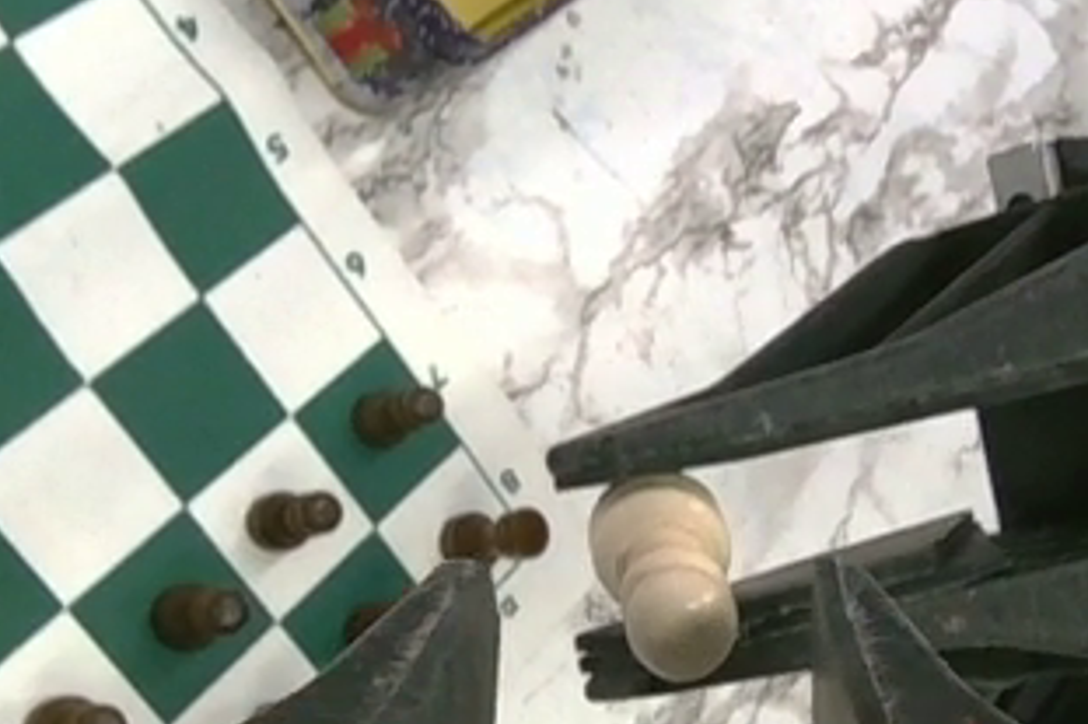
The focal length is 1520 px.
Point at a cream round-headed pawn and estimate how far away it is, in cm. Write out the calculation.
Position in the image: (652, 526)
Edge pixels: (644, 481), (694, 681)
Size in the image = √((694 - 644)² + (681 - 481)²) = 206 px
Real size ≈ 2.2 cm
Distance = focal length · real size / size in the image = 1520 · 2.2 / 206 = 16.2 cm
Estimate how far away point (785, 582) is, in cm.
16.8
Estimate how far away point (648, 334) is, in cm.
48.1
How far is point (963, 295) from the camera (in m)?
0.19
